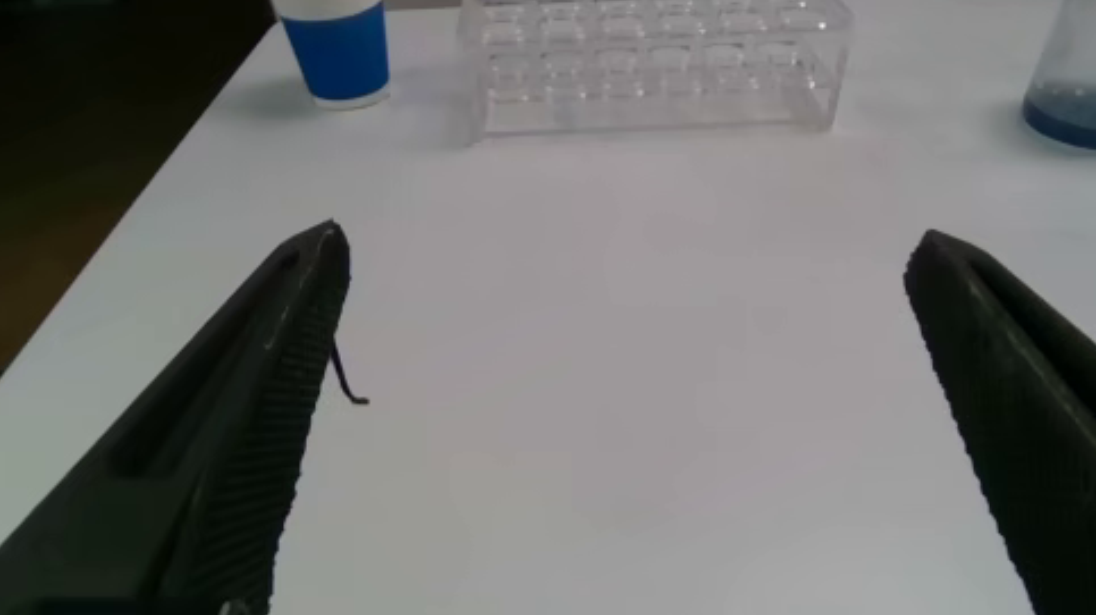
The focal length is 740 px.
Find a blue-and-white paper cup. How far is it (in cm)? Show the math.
Pixel: (332, 14)
Edges: (287, 31), (385, 26)
Apparent size = √((385 - 287)² + (31 - 26)²) = 98 px
Physical size ≈ 6.4 cm
Depth = focal length · physical size / apparent size = 740 · 6.4 / 98 = 48.3 cm
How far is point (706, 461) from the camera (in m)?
0.289
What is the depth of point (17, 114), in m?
2.244
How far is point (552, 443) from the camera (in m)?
0.299
